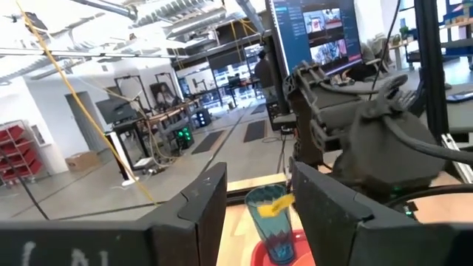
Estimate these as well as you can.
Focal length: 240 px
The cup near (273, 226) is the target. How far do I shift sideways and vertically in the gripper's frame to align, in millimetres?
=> Right 62 mm; down 291 mm
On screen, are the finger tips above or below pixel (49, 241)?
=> Above
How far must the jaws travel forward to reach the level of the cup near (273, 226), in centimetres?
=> 30.4 cm
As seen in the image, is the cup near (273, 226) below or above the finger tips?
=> Below
